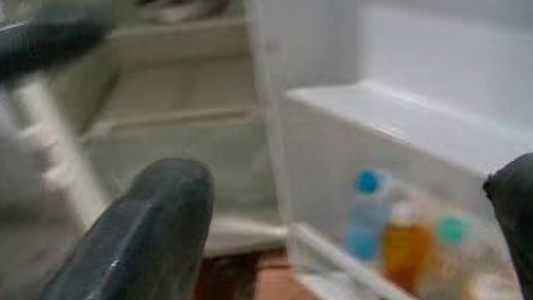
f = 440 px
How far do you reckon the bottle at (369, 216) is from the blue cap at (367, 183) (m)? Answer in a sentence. That's roughly 0.042 meters.
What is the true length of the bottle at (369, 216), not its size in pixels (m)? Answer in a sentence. It measures roughly 0.119 meters.
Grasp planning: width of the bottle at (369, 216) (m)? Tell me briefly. Roughly 0.046 meters.
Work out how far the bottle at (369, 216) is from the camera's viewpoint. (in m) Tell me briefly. Around 0.559 meters.
